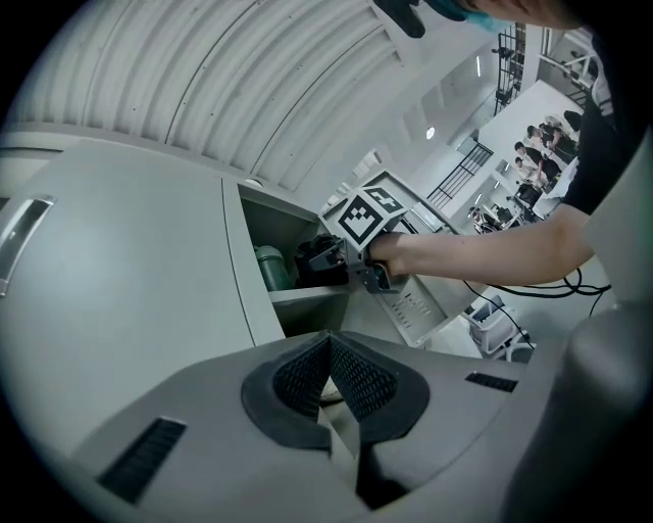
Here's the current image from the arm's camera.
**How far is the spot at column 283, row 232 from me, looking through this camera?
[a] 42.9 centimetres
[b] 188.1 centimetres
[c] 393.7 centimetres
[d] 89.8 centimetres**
[a]

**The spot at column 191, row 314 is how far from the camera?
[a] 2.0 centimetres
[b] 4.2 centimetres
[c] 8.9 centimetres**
[c]

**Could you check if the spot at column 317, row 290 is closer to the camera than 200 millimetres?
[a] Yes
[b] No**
[b]

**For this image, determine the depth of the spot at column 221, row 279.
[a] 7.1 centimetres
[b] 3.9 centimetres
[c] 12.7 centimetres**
[c]

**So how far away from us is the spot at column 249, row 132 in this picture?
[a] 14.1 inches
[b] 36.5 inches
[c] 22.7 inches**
[b]

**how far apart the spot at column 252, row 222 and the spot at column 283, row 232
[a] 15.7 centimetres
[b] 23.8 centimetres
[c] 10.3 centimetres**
[c]

